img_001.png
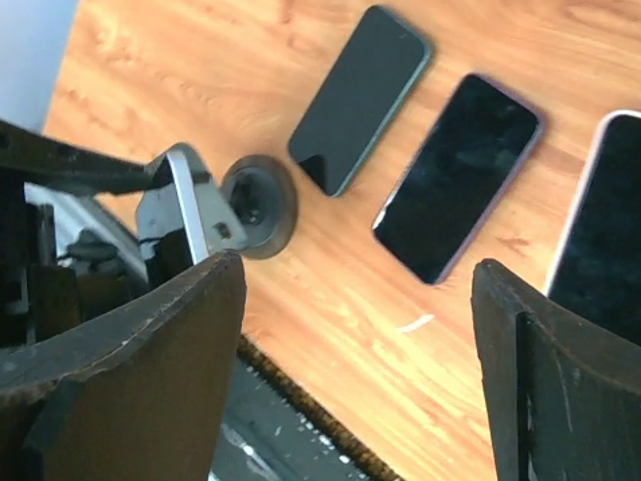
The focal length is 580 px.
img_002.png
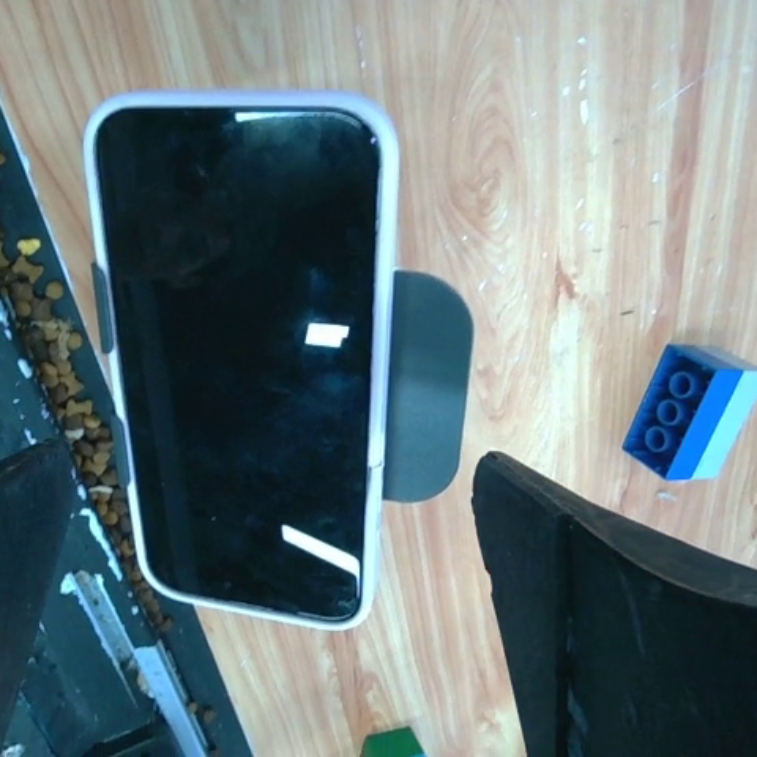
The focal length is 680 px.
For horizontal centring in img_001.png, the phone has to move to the left.
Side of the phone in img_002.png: left.
